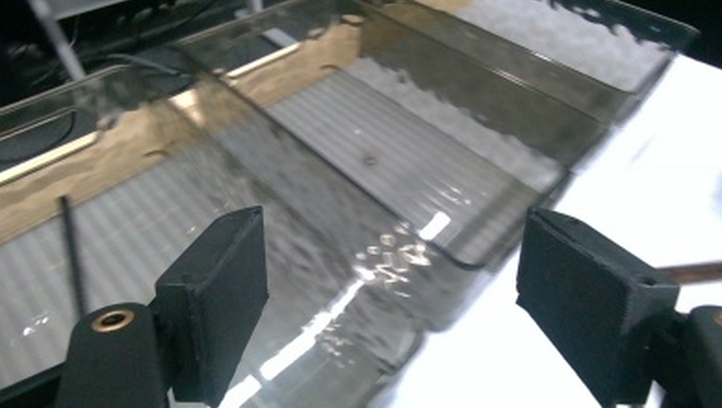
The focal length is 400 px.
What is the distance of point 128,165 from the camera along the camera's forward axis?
11.89 inches

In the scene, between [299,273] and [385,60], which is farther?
[385,60]

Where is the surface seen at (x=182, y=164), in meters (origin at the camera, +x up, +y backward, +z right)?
(0.030, -0.301, -0.134)

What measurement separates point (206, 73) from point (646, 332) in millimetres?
273

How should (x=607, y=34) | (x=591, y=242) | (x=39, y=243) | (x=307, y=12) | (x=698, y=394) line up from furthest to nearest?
1. (x=607, y=34)
2. (x=307, y=12)
3. (x=39, y=243)
4. (x=591, y=242)
5. (x=698, y=394)

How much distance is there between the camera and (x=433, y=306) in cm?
22.1

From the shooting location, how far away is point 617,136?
1.204 feet

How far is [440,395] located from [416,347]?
0.080 meters

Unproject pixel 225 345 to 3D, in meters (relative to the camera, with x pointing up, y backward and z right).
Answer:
(-0.028, -0.077, -0.026)

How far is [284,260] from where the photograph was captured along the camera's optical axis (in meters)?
0.250

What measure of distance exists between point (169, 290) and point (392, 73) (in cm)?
32.9

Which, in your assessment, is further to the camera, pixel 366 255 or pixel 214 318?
pixel 366 255

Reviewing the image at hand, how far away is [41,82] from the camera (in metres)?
1.405

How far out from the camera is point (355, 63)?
1.315 ft

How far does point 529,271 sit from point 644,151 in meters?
0.341

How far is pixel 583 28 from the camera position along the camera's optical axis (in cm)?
40.3

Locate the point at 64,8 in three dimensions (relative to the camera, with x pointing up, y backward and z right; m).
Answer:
(0.640, -1.302, -0.971)

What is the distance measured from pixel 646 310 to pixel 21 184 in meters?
0.334

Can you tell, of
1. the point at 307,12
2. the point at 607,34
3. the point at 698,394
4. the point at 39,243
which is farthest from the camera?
the point at 607,34

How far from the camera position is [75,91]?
252 mm

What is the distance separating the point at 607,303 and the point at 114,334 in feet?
0.270

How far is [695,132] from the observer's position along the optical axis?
0.375 m

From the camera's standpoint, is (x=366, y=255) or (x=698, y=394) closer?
(x=698, y=394)
